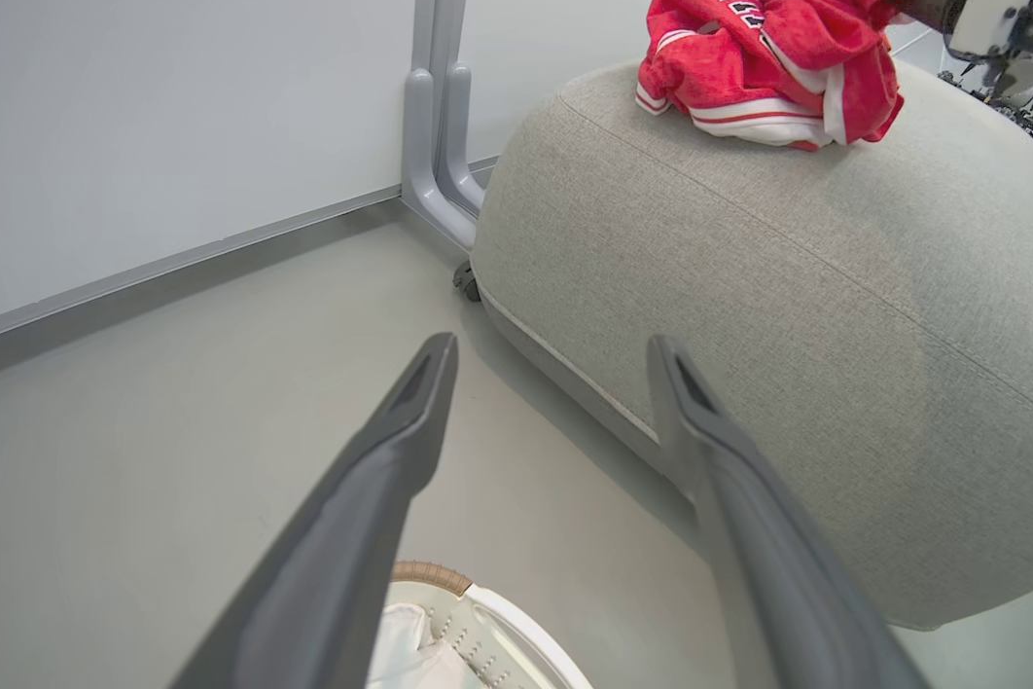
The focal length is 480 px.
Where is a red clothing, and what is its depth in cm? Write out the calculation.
Position in the image: (762, 65)
Edge pixels: (639, 70), (895, 70)
Span in the image = 895 - 639 = 256 px
Physical span: about 17.7 cm
Distance = focal length * physical span / span in the image = 480 * 17.7 / 256 = 33.2 cm
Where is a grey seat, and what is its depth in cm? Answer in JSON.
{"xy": [790, 330], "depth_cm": 33.3}
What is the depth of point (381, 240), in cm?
70.7
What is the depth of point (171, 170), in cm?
44.6
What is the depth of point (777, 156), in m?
0.371
